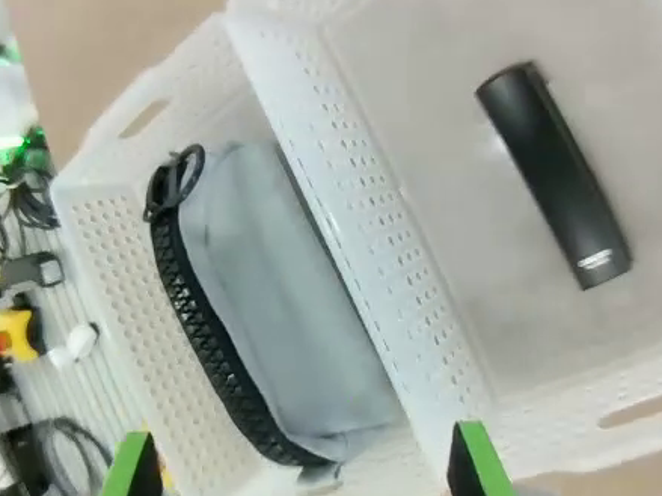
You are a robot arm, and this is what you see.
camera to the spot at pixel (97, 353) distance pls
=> approximately 72.9 centimetres
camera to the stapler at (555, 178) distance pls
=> approximately 24.0 centimetres
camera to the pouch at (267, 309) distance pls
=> approximately 34.5 centimetres
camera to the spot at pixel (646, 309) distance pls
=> approximately 26.3 centimetres
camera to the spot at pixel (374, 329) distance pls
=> approximately 26.6 centimetres
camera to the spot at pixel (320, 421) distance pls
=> approximately 32.2 centimetres
